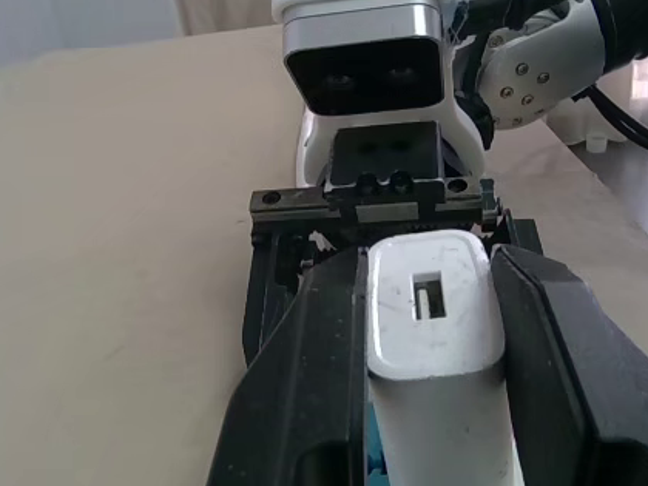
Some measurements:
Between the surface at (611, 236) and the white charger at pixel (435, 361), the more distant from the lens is the surface at (611, 236).
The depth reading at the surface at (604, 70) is ten inches.
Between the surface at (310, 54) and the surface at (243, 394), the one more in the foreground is the surface at (243, 394).
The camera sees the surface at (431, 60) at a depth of six inches.
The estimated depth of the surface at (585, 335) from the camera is three inches.
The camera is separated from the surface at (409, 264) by four inches.
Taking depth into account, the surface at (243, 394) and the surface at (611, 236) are eight inches apart.
